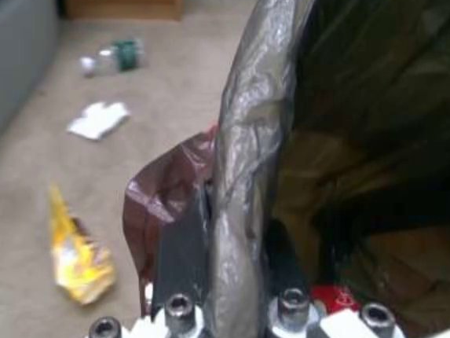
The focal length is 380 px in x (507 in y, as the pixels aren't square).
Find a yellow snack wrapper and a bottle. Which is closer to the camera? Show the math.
Yellow snack wrapper: at (84, 264), depth ≈ 57.4 cm
Bottle: at (123, 56), depth ≈ 105.3 cm
Depths: 57.4 < 105.3
Answer: yellow snack wrapper
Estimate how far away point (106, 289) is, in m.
0.575
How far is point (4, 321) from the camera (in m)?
0.542
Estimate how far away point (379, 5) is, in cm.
11.7
